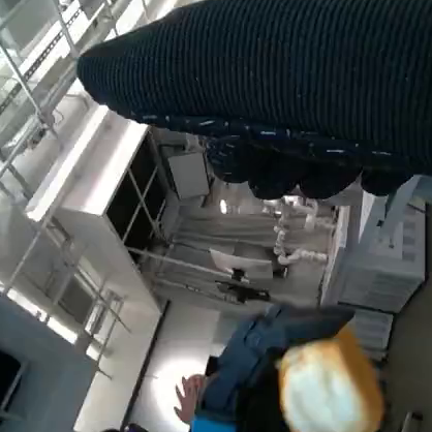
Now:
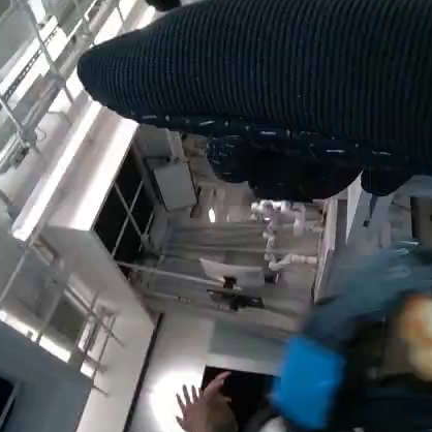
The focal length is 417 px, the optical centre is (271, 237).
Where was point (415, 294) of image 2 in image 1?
moved
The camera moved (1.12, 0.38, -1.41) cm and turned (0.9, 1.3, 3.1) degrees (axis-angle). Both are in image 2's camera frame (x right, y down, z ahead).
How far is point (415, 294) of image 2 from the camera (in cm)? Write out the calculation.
Same point in image 1: it moved, so can't triangulate
Depth by eye ≈ 17.9 cm
